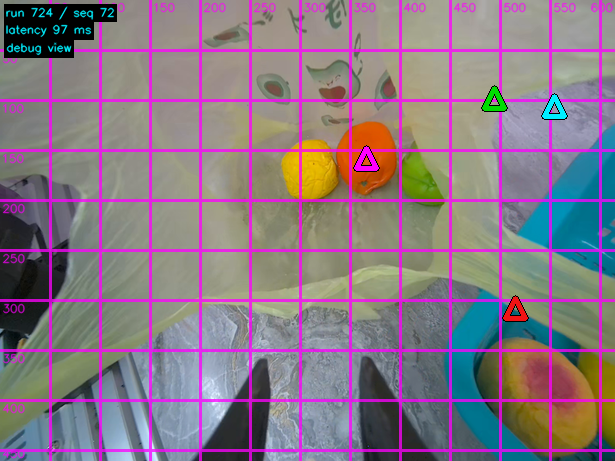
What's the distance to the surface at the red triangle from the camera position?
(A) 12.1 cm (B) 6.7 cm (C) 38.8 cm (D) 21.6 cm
(A) 12.1 cm
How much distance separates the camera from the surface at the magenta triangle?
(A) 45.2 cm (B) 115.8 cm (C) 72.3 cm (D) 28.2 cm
(D) 28.2 cm
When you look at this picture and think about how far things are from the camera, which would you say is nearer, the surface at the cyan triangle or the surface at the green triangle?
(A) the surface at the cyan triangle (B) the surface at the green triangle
(B) the surface at the green triangle
